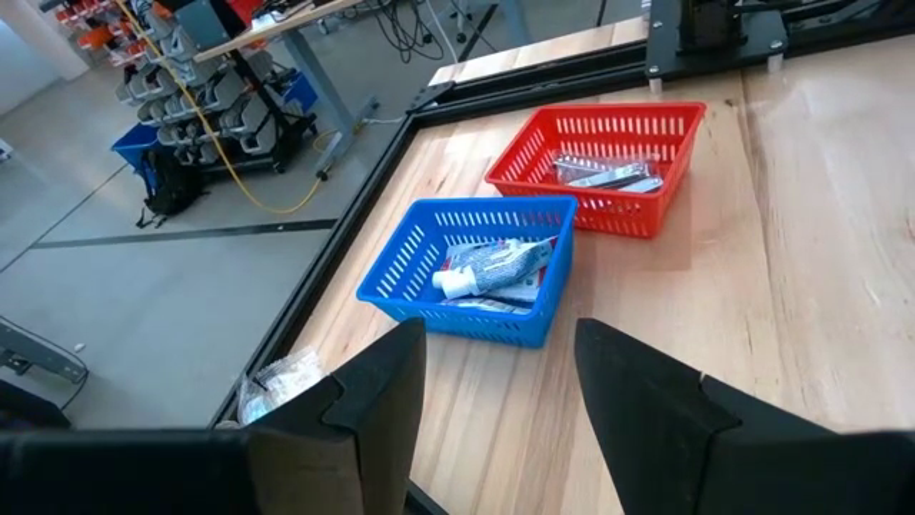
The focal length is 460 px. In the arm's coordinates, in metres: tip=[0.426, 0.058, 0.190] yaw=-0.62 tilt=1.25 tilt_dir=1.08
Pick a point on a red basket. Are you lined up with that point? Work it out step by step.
Red basket: pixel (608, 165)
Spot straight below the gripper: below the image
Gap right in the image ≈ 0.074 m
Gap up in the image ≈ 0.317 m
Image right, in the arm's axes = (cos(yaw), sin(yaw)) = (cos(-0.62), sin(-0.62)) = (0.814, -0.581)
Image up, in the arm's axes = (-sin(yaw), cos(yaw)) = (0.581, 0.814)
Move = gap right · image right + gap up · image up = 0.074 · (0.814, -0.581) + 0.317 · (0.581, 0.814) = (0.244, 0.215) m
Target = tip + move = (0.426, 0.058) + (0.244, 0.215) = (0.670, 0.273) m
Distance to move = √(0.244² + 0.215²) = 0.325 m
Lined up (within 0.02 m)? 0.325 ≥ 0.02, so no
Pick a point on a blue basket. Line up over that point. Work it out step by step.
Blue basket: pixel (472, 272)
Spot straight below the gripper: below the image
Gap right in the image ≈ -0.056 m
Gap up in the image ≈ 0.203 m
Image right, in the arm's axes = (cos(yaw), sin(yaw)) = (cos(-0.62), sin(-0.62)) = (0.814, -0.581)
Image up, in the arm's axes = (-sin(yaw), cos(yaw)) = (0.581, 0.814)
Move = gap right · image right + gap up · image up = -0.056 · (0.814, -0.581) + 0.203 · (0.581, 0.814) = (0.072, 0.198) m
Target = tip + move = (0.426, 0.058) + (0.072, 0.198) = (0.498, 0.256) m
Distance to move = √(0.072² + 0.198²) = 0.211 m
Lined up already (within 0.02 m)? 0.211 ≥ 0.02, so no
